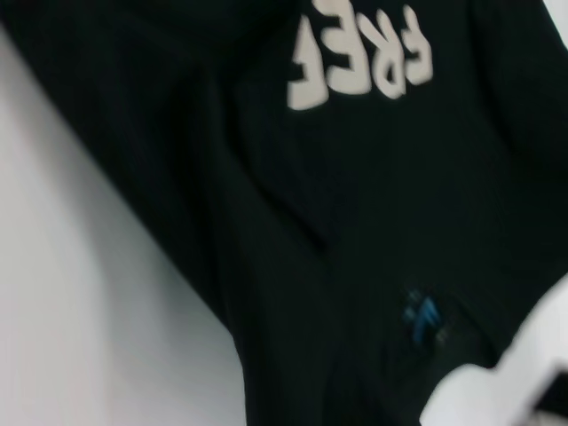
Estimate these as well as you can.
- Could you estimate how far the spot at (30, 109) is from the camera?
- 17.5 cm.
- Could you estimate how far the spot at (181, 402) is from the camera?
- 20.7 cm.
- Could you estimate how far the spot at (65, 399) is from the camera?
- 17.6 cm.
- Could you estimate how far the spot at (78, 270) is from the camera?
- 18.2 cm.
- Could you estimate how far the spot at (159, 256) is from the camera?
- 20.6 cm.
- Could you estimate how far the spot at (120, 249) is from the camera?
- 19.4 cm.
